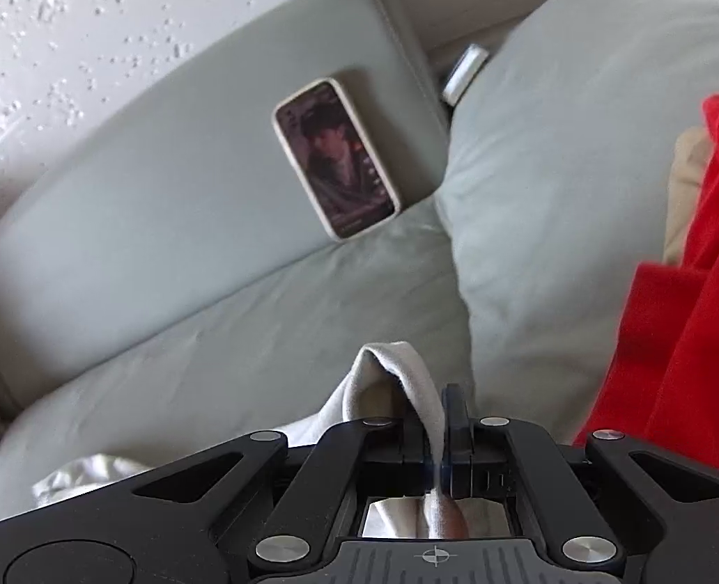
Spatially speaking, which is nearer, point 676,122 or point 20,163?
point 676,122

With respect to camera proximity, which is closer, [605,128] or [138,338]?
[605,128]

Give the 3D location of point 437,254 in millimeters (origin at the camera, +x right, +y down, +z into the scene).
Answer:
(66, -32, 437)

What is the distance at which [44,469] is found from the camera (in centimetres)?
56.6

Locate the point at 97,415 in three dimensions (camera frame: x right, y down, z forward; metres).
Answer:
(-0.328, 0.148, 0.572)

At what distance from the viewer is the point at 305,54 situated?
47.7 cm

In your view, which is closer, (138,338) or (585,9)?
(585,9)

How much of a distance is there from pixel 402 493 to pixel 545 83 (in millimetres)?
394

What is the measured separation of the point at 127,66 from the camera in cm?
58.5

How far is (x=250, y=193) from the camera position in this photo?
1.738 ft

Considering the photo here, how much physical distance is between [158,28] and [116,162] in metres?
0.176

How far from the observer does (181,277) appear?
57.9 centimetres

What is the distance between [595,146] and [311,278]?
293mm

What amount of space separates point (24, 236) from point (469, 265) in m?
0.599

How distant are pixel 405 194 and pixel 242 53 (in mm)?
229

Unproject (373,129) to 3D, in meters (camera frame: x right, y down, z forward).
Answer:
(0.011, -0.155, 0.482)

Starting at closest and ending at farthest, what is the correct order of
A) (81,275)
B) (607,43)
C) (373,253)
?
1. (607,43)
2. (373,253)
3. (81,275)

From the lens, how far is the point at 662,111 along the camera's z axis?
28.0 cm

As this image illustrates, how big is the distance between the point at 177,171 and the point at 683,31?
51.0 centimetres

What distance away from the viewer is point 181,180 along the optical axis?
54.2cm

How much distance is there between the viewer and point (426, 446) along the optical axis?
0.101 meters

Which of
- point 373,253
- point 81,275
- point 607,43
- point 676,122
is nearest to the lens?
point 676,122

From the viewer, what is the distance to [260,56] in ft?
1.598
